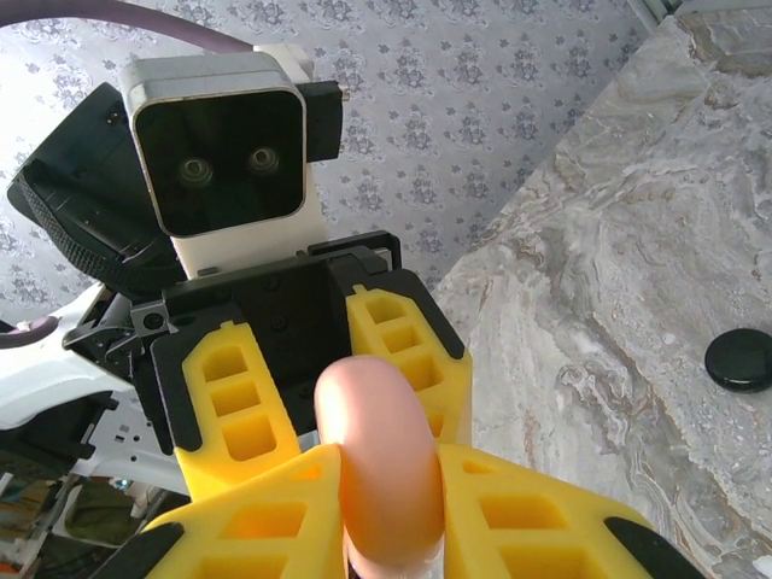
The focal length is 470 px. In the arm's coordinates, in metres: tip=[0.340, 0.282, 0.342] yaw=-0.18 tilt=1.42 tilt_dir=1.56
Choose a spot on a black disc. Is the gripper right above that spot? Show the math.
Black disc: at (738, 358)
Where the gripper would land: (393, 467)
Error right in the picture: about 0.050 m
Error up in the picture: about 0.181 m
Picture right, in the arm's axes = (cos(yaw), sin(yaw)) = (cos(-0.18), sin(-0.18)) = (0.984, -0.179)
Picture up, in the arm's axes = (-sin(yaw), cos(yaw)) = (0.179, 0.984)
Move = error right * picture right + error up * picture up = 0.050 * (0.984, -0.179) + 0.181 * (0.179, 0.984) = (0.082, 0.169) m
Goal = tip + move = (0.340, 0.282) + (0.082, 0.169) = (0.422, 0.451) m
Length of the move = sqrt(0.082^2 + 0.169^2) = 0.188 m
Lined up (within 0.02 m)? 0.188 >= 0.02, so no
